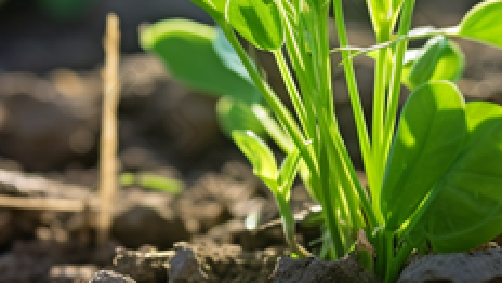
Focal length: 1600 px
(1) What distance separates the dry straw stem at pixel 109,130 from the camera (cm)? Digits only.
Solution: 39.7
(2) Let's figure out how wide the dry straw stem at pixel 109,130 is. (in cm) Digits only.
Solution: 0.4
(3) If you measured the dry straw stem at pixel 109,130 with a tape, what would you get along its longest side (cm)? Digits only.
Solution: 5.7
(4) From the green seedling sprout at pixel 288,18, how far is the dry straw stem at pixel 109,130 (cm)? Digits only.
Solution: 8.1
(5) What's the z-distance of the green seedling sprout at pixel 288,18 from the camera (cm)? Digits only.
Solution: 33.8
